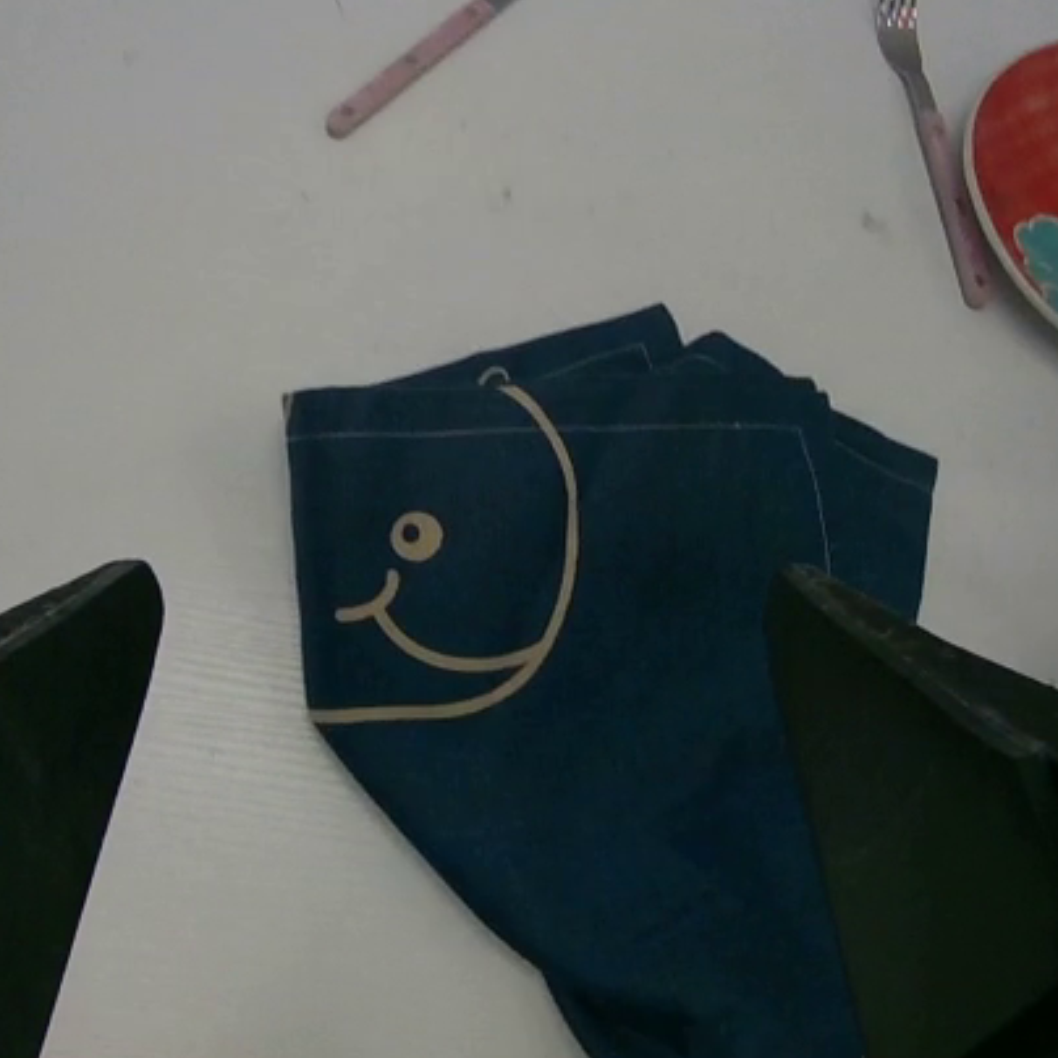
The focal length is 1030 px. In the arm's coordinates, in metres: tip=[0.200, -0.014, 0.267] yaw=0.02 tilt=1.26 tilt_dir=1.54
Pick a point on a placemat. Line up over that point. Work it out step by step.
Placemat: pixel (590, 606)
Going straight down, the gripper lands at: (367, 752)
Error right in the image ≈ 0.086 m
Error up in the image ≈ 0.060 m
Image right, in the arm's axes = (cos(yaw), sin(yaw)) = (cos(0.02), sin(0.02)) = (1.000, 0.020)
Image up, in the arm's axes = (-sin(yaw), cos(yaw)) = (-0.020, 1.000)
Move = error right × image right + error up × image up = 0.086 × (1.000, 0.020) + 0.060 × (-0.020, 1.000) = (0.085, 0.062) m
Goal = tip + move = (0.200, -0.014) + (0.085, 0.062) = (0.285, 0.048) m
Distance to move = √(0.085² + 0.062²) = 0.105 m
Lined up before the move (within 0.02 m)? 0.105 ≥ 0.02, so no
